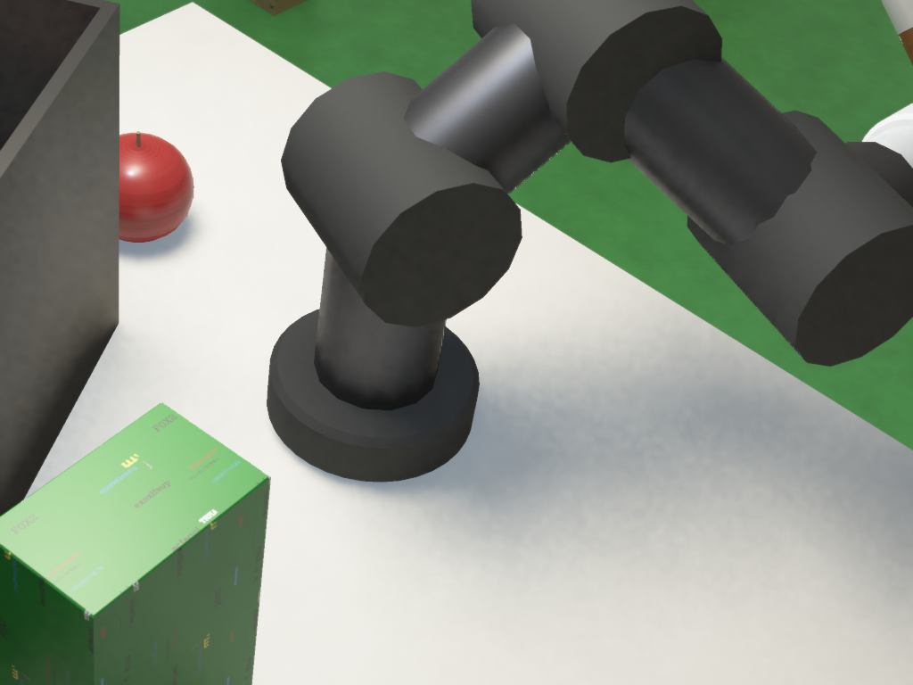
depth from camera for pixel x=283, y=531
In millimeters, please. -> 917 mm
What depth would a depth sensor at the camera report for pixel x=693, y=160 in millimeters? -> 852 mm
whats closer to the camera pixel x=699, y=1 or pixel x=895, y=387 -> pixel x=895, y=387
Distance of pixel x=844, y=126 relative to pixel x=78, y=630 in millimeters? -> 2286 mm
